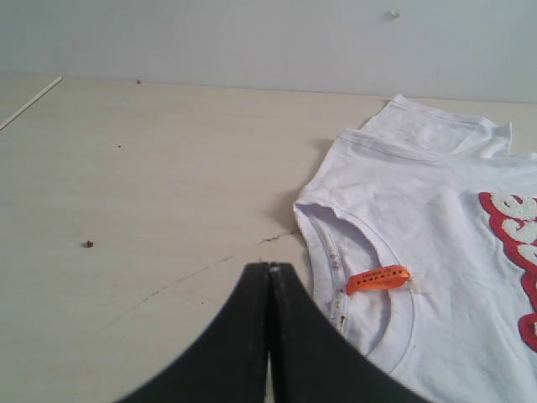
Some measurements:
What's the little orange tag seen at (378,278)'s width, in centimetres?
1.5 centimetres
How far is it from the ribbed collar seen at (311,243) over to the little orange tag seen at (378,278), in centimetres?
7.5 centimetres
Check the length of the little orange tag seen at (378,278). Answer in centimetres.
5.0 centimetres
